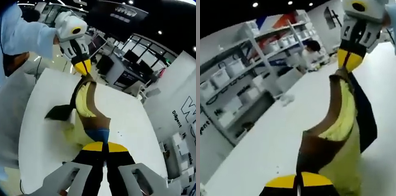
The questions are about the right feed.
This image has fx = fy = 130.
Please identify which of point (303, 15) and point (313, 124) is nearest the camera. point (313, 124)
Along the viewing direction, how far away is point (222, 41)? ~2.44 meters
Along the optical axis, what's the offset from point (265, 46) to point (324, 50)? ~1.93 meters
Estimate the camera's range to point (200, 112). ~1.95 meters
